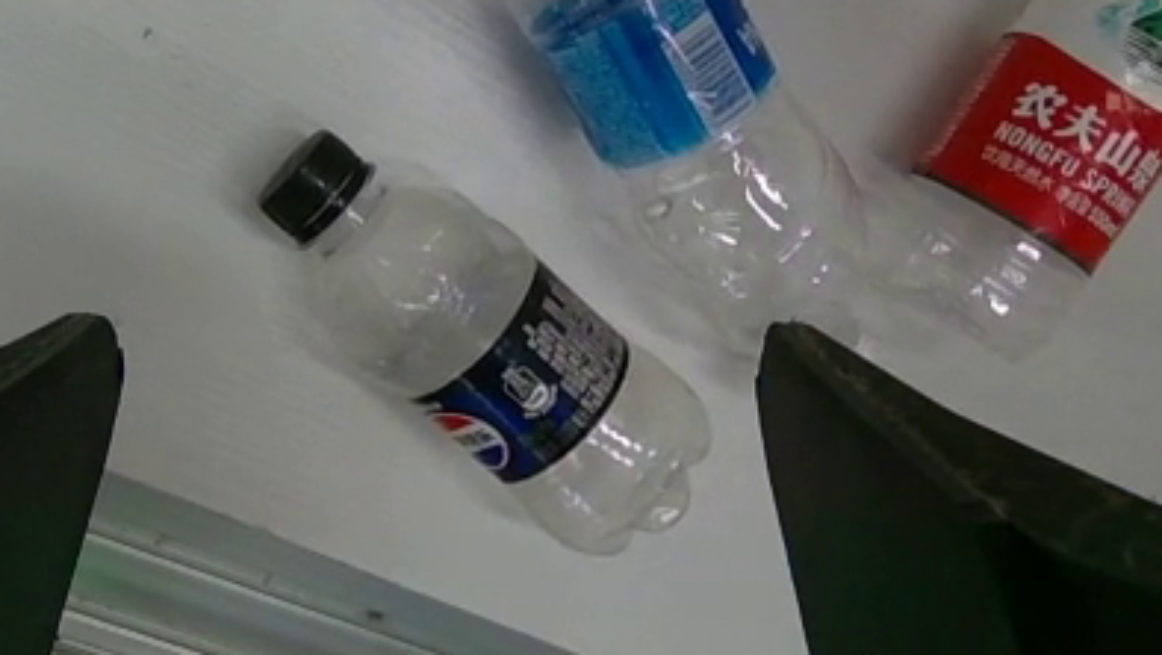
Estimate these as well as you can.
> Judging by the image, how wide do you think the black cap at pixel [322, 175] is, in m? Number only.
0.029
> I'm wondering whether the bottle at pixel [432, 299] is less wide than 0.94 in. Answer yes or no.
No.
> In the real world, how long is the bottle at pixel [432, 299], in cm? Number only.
15.7
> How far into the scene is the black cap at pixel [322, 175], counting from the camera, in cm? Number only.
32.0
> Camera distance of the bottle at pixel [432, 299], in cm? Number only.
32.6
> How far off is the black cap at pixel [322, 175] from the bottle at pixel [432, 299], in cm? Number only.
4.6
